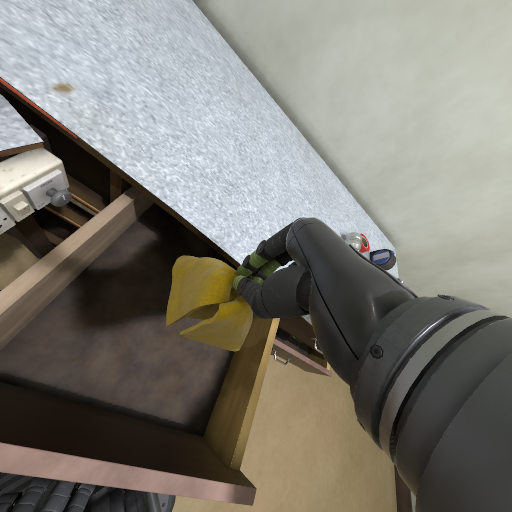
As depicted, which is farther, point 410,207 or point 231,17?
point 410,207

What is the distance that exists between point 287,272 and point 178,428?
0.419 metres

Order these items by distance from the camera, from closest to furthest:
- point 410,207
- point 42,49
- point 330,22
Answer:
point 42,49
point 330,22
point 410,207

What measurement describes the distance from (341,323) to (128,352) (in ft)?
1.299

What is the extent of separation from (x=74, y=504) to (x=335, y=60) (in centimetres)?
88.8

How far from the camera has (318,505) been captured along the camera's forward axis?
1.071 m

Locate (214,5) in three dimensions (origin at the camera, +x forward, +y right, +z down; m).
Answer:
(0.471, -0.105, -0.635)

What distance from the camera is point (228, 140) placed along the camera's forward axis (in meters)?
0.384

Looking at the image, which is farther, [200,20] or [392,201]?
[392,201]

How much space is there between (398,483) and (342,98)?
2.635 m

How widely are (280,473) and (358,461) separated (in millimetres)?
774

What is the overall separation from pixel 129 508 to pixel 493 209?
1.322m

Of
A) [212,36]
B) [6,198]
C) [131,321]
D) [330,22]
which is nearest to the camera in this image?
[6,198]

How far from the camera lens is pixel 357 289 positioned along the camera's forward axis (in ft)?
0.240

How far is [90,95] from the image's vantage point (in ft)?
0.811

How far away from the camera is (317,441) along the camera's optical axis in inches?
47.09

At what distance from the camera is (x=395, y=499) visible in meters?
1.455

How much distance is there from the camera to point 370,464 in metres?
1.410

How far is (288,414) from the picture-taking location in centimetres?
113.3

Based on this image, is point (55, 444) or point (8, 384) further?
point (8, 384)

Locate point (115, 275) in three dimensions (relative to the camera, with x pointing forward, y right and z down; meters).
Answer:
(0.354, -0.267, 0.037)

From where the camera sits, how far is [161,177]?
0.272m

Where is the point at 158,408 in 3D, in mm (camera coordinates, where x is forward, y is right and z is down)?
(332, -174, 273)
